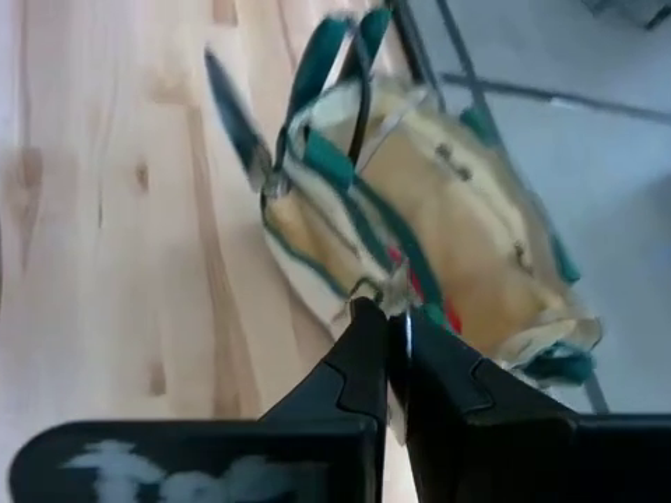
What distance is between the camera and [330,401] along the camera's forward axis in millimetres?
62

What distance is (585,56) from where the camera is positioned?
8.344 feet

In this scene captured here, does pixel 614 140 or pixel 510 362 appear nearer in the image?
pixel 510 362

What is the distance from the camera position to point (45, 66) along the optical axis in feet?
1.107

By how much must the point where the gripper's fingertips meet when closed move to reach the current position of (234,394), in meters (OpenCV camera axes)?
(-0.080, 0.075, 0.189)

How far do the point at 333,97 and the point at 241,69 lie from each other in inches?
8.01

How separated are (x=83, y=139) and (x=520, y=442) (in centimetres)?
35.9

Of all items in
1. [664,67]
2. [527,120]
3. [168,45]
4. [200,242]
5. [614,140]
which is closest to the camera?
[200,242]

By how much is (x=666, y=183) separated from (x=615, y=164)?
0.409 m

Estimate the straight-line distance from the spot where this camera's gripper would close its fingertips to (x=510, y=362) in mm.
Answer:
143

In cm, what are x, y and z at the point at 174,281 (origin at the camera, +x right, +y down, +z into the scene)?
(-10.9, 2.0, 31.3)

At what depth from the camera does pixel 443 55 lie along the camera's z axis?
6.652 feet

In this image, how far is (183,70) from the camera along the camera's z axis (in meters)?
0.383

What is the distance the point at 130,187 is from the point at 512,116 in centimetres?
207.5

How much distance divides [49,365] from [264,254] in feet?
0.492

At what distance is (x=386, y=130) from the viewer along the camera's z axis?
0.275 meters

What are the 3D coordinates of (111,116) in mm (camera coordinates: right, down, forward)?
(-166, -100, 342)

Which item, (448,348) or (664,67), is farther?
(664,67)

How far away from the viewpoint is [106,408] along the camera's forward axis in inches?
10.62

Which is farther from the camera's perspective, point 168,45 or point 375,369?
point 168,45

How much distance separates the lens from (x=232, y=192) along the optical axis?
0.356 metres

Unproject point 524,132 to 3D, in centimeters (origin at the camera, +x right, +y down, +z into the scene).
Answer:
(88.3, -55.6, 207.1)

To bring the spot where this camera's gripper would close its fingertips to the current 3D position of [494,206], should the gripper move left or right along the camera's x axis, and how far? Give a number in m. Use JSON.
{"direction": "right", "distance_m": 0.079}

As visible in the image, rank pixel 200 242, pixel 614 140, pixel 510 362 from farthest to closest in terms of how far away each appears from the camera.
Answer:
pixel 614 140 > pixel 200 242 > pixel 510 362

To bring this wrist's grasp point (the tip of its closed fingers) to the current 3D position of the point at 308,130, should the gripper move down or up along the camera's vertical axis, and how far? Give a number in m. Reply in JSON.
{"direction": "up", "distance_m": 0.081}

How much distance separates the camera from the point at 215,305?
0.317 meters

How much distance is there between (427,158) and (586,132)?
2.427m
